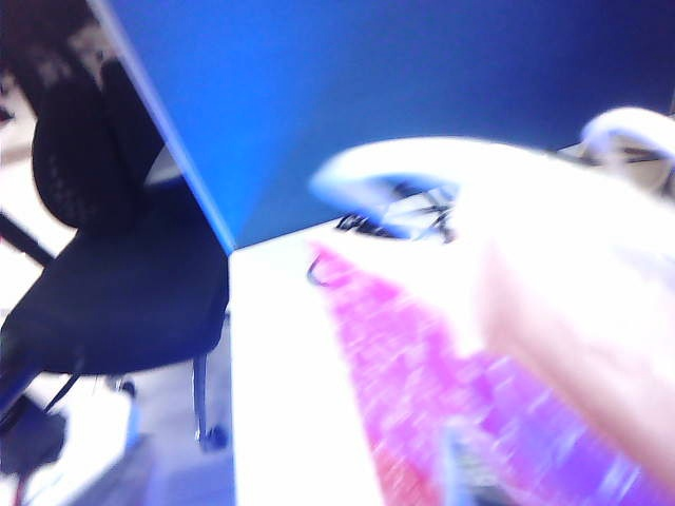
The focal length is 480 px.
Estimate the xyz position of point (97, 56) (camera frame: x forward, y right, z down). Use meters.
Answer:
(1.073, -0.548, -0.435)

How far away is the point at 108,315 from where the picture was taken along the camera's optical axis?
0.989 m

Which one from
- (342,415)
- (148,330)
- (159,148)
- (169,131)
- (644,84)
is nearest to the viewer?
(342,415)

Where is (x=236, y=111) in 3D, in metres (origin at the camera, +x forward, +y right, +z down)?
(0.506, -0.113, -0.148)

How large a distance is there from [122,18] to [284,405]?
1.236 feet

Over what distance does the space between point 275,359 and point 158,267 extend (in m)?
0.705

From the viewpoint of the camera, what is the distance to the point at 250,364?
480mm

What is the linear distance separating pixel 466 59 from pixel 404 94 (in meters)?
0.075

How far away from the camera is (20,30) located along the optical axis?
1.021 metres

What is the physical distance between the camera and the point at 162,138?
1082 millimetres

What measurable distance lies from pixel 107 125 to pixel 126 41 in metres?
0.716

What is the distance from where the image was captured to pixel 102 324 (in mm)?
973

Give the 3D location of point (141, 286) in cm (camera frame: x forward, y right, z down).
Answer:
(104.3, -43.7, 7.5)

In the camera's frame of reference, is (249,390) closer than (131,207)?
Yes

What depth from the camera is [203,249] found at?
110.0cm

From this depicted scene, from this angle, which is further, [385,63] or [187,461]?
[187,461]

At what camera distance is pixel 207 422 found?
1.289 meters

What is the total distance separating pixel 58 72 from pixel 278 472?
3.534 ft

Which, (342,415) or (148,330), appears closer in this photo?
(342,415)

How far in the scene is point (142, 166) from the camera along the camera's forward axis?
1.130 m

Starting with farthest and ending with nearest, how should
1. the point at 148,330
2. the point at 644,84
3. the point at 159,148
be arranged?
the point at 159,148, the point at 148,330, the point at 644,84

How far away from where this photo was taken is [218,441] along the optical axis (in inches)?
49.30

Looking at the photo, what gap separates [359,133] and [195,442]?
1.039m
